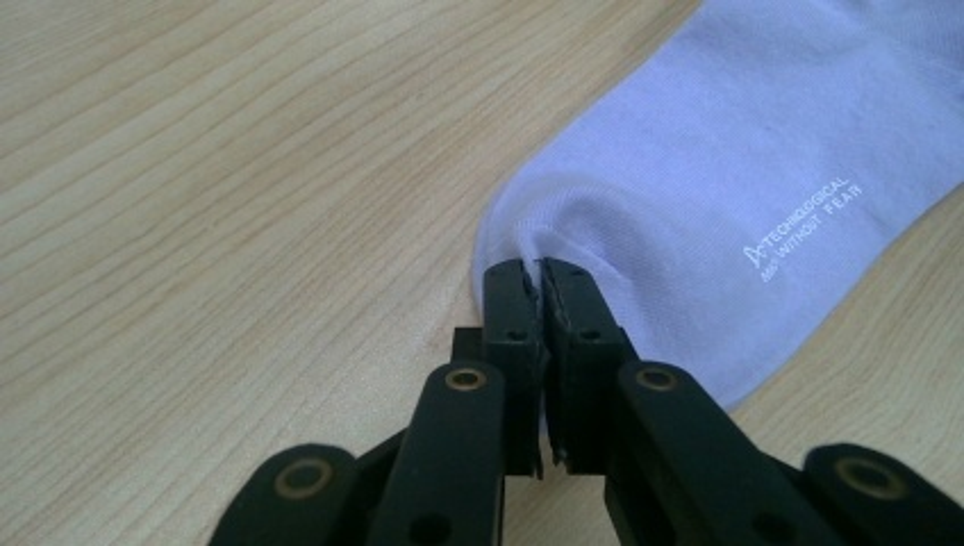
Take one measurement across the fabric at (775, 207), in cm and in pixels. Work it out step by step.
Real span ≈ 8.2 cm
Endpoints: (638, 71), (851, 283)
Apparent span = sqrt((851 - 638)^2 + (283 - 71)^2) = 301 px
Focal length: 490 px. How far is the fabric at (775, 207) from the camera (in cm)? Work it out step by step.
Depth = focal length * real span / apparent span = 490 * 8.2 / 301 = 13.3 cm
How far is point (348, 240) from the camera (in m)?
0.130
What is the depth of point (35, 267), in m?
0.123
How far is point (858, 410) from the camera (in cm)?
12.3
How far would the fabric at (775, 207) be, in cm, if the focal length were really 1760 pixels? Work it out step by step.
Depth = focal length * real span / apparent span = 1760 * 8.2 / 301 = 47.9 cm
